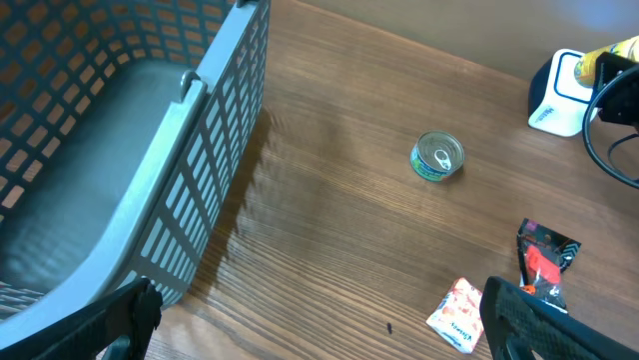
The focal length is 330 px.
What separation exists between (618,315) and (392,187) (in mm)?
348

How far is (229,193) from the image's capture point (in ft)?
1.519

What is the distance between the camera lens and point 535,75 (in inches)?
23.88

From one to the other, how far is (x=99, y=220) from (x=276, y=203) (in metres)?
0.222

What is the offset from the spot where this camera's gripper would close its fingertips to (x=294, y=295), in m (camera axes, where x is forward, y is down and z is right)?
(0.313, 0.111, -0.032)

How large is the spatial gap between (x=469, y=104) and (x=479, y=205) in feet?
0.672

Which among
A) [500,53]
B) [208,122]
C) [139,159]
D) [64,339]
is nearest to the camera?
[64,339]

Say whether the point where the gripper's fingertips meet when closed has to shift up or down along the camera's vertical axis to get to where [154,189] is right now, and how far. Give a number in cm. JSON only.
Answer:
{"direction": "up", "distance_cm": 2.9}

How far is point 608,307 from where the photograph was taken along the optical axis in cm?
44.2

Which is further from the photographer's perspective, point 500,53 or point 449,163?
point 500,53

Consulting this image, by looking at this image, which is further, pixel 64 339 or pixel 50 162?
pixel 50 162

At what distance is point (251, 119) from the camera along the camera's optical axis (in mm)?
428

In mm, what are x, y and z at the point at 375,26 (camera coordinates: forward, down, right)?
(668, -319, 115)

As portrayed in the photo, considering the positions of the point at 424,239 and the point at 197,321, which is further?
the point at 424,239

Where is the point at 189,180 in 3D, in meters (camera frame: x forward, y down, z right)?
(0.249, 0.000, -0.101)

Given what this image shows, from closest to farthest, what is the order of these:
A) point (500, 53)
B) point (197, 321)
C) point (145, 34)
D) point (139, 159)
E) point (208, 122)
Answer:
point (208, 122) → point (197, 321) → point (139, 159) → point (145, 34) → point (500, 53)

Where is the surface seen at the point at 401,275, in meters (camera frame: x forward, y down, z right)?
(0.433, 0.127, 0.109)

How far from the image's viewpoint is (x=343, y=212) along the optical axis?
0.467m

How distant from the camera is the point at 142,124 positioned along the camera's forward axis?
1.530 ft

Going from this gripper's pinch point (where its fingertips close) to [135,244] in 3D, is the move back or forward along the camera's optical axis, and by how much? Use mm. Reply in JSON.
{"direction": "forward", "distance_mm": 54}

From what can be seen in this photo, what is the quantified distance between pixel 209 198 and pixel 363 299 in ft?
0.764

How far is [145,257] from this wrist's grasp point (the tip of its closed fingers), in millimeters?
160

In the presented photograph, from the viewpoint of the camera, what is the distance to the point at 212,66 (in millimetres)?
206

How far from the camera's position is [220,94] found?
0.854 feet

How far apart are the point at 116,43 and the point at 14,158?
0.689ft

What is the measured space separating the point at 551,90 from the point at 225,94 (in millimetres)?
543

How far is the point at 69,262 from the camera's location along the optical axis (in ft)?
1.226
